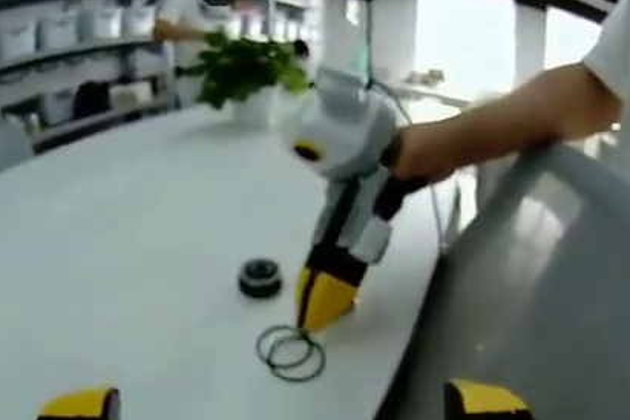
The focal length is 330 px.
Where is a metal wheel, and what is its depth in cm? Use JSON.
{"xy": [261, 278], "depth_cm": 30.0}
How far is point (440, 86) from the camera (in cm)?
350.8
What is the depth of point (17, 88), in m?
1.72
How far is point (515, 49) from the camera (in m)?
3.23
